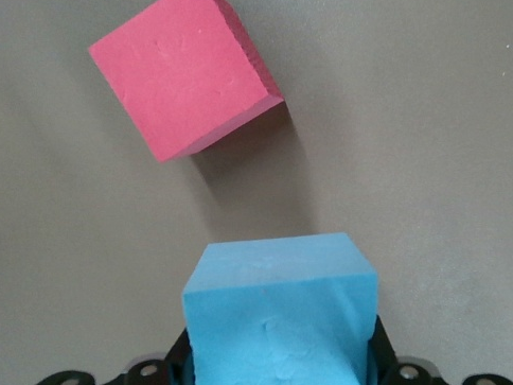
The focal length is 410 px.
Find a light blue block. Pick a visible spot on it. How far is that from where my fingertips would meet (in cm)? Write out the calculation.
Where the fingertips would meet: at (287, 347), depth ≈ 16.4 cm
Light blue block: at (280, 310), depth ≈ 12.5 cm
Forward = object depth - fingertip depth = 12.5 - 16.4 = -3.9 cm
Right of the fingertips ≈ 0.0 cm
Down from the fingertips ≈ -2.6 cm
Straight-line distance = √(forward² + right² + down²) = √((-3.9)² + 0.0² + (-2.6)²) = 4.7 cm
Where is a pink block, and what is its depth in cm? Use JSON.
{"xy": [183, 66], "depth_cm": 18.3}
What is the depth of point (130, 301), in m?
0.271
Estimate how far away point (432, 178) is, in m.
0.245
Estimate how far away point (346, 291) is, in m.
0.127
